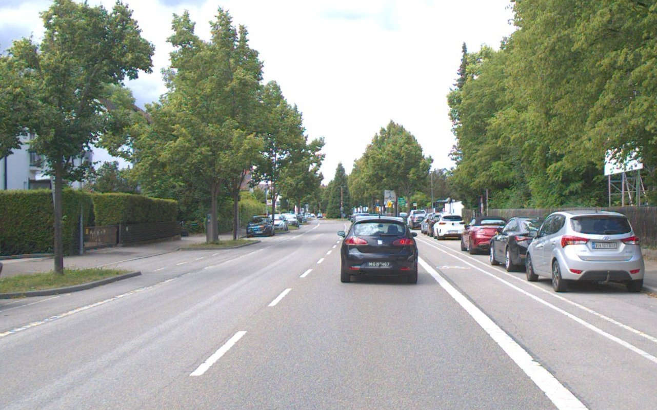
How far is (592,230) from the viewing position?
16.1 metres

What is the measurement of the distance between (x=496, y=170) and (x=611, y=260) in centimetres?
3690

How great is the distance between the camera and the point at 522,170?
46.2m

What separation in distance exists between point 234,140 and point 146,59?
19315 mm

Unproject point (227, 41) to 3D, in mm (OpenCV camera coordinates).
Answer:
(-4836, -7560, 40657)

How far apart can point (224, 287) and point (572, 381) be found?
11228mm

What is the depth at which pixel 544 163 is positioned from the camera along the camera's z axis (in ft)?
124

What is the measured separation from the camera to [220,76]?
134 ft

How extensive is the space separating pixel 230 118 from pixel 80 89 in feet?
65.7

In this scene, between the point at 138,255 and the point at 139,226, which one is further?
the point at 139,226

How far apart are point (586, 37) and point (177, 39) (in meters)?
24.7

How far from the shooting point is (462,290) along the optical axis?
53.7 ft

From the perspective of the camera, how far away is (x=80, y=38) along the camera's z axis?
21.0 metres

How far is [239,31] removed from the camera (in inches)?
1632

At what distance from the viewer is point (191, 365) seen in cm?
852

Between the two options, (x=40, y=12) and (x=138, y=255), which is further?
(x=138, y=255)

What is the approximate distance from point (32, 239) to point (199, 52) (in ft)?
45.1

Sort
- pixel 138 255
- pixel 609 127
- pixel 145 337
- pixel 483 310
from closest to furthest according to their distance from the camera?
pixel 145 337, pixel 483 310, pixel 609 127, pixel 138 255

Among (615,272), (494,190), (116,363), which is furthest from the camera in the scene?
(494,190)

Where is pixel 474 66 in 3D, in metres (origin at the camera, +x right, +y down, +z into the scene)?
(13.29, -12.03, 74.89)

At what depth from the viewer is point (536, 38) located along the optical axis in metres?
26.1

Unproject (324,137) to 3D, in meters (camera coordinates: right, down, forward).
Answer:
(-0.34, -5.46, 70.69)

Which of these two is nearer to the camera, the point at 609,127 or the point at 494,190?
the point at 609,127
